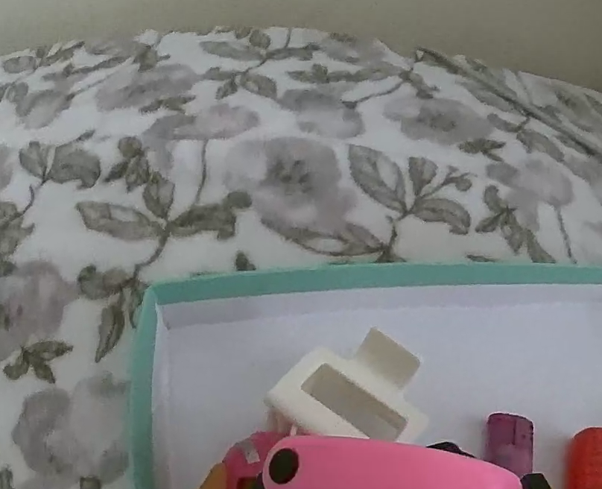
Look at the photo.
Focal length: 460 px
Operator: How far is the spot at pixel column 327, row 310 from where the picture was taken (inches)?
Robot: 7.7 in
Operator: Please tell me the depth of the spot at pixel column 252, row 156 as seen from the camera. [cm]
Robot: 25.7 cm
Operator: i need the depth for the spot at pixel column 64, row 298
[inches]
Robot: 8.0 in
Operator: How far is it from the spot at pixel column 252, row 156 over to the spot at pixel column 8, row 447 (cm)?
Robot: 19.2 cm
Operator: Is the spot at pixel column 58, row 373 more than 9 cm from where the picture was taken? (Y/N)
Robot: Y
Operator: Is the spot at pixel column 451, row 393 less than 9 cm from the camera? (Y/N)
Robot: N
